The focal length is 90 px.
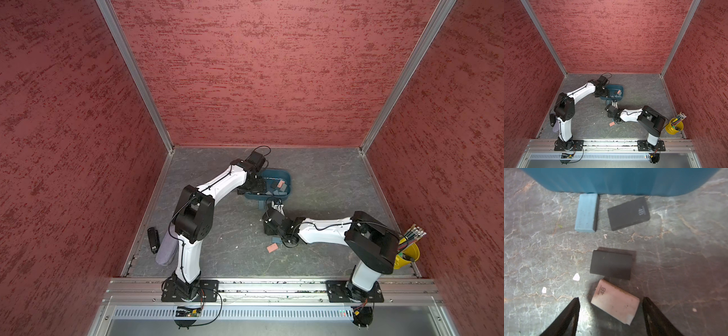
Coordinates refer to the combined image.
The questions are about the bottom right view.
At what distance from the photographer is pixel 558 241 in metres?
0.126

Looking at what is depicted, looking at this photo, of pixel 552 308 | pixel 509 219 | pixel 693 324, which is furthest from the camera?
pixel 509 219

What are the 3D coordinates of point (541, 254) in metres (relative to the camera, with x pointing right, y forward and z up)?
(-0.105, 0.127, -0.003)

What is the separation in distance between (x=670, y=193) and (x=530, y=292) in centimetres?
20.4

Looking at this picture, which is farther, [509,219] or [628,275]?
[509,219]

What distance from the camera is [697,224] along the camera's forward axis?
0.103 m

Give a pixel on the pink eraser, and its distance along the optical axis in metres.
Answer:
(615, 307), 0.095 metres

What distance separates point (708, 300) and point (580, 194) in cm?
18.5

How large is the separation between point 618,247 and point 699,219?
3.48 inches

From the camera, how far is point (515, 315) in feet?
0.395

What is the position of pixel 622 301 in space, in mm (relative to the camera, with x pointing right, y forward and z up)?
(6, 94, -46)

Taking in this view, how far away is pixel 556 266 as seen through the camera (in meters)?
0.121

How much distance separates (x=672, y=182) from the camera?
0.084 m

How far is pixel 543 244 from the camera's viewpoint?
0.129m

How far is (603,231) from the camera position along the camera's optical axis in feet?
0.385

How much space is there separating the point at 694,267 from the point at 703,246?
23mm

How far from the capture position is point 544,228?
13.1cm

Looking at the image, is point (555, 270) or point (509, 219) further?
point (509, 219)
